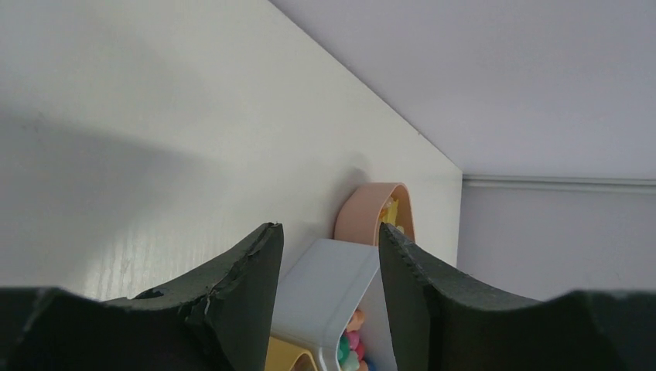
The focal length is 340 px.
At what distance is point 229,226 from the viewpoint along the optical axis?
20.1 cm

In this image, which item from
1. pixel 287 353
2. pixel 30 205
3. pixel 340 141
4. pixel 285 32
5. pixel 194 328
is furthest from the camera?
pixel 340 141

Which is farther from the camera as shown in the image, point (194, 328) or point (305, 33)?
point (305, 33)

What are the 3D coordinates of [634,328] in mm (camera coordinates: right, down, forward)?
(28, 13, 31)

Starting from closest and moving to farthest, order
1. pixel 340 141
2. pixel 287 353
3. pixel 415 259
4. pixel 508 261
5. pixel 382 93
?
pixel 415 259 < pixel 287 353 < pixel 340 141 < pixel 382 93 < pixel 508 261

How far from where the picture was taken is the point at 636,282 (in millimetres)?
737

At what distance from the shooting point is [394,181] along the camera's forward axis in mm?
432

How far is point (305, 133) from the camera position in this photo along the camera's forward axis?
0.262m

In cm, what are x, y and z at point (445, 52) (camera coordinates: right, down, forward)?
(9.1, -11.0, 27.1)

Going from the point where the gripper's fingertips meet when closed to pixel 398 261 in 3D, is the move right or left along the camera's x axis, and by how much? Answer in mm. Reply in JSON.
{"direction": "right", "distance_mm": 22}

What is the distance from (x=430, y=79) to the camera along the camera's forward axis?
0.327 m

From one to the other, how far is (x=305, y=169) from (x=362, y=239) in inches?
2.96

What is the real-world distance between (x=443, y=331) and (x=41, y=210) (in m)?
0.145

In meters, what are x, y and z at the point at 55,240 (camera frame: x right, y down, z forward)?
(-0.107, 0.020, 0.128)

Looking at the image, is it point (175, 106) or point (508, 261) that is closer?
point (175, 106)

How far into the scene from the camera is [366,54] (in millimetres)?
289

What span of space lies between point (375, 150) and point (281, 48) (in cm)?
17.4

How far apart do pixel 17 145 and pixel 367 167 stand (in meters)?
0.284

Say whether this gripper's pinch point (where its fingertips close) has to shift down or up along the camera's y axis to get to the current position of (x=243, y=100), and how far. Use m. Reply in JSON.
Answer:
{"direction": "up", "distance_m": 0.073}

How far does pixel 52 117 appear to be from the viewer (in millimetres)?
126

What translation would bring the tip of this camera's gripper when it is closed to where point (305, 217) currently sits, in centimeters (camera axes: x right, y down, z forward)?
(-2.0, 0.5, 11.9)

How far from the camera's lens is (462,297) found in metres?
0.067

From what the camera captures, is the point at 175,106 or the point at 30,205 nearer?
the point at 30,205

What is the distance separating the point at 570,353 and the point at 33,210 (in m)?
0.162

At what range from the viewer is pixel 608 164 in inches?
23.68

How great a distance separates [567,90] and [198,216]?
342mm

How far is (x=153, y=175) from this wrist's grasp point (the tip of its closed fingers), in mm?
89
